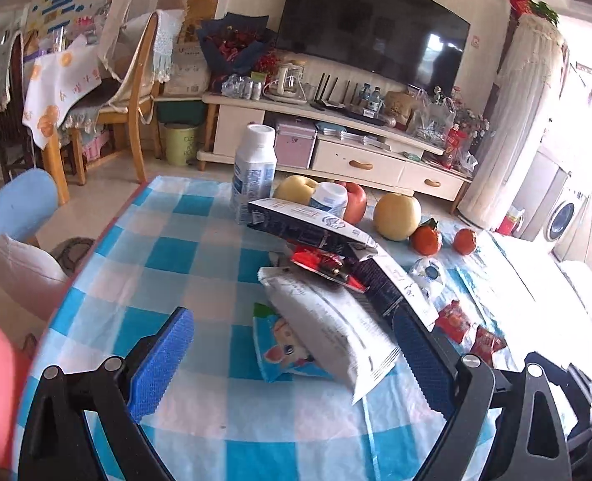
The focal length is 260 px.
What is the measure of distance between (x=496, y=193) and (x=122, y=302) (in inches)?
79.49

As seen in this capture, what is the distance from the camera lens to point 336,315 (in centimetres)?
20.6

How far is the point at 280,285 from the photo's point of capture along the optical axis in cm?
21.5

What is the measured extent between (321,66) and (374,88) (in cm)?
35.1

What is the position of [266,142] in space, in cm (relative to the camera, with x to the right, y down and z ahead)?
(-3.6, -12.0, 29.7)

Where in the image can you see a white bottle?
(254,167)

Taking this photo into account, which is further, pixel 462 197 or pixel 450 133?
pixel 462 197

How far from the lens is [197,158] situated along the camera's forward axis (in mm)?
1400

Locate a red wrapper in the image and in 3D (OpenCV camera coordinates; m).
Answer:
(327, 266), at (0.029, 0.024, 0.236)

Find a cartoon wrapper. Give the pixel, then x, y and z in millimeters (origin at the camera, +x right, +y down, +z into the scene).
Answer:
(281, 350), at (-12, 90, 198)

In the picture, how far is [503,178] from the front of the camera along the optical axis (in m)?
1.324

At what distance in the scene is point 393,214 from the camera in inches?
15.04

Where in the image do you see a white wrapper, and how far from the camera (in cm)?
(335, 329), 19.4 cm

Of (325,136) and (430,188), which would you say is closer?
(325,136)

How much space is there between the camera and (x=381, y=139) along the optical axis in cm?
139.6

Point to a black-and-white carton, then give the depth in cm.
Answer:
(310, 224), 25.9 cm

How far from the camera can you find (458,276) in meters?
0.374

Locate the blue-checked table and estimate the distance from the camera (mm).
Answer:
[194,429], 148 mm

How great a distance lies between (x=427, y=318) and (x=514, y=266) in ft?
1.430

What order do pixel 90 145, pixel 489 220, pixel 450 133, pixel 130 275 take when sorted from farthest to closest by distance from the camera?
pixel 489 220
pixel 450 133
pixel 90 145
pixel 130 275

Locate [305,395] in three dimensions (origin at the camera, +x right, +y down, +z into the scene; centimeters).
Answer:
(0.8, 13.4, 19.4)

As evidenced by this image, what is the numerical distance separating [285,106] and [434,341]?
1336mm

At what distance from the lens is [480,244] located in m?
0.484
